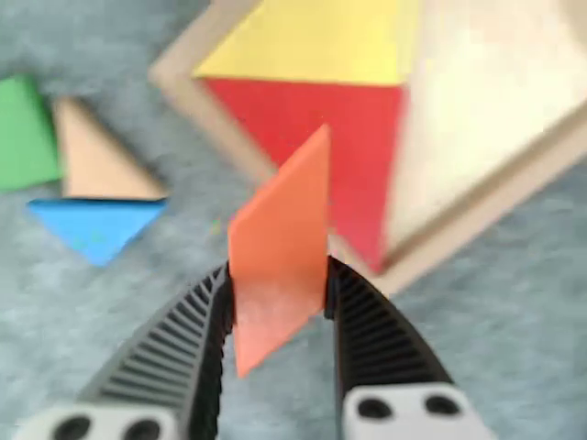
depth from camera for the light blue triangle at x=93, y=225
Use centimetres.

15.1 centimeters

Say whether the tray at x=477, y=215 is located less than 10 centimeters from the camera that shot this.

no

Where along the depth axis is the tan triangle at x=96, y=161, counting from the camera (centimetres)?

14.2 centimeters

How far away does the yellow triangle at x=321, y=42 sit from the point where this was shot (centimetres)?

12.7 centimeters

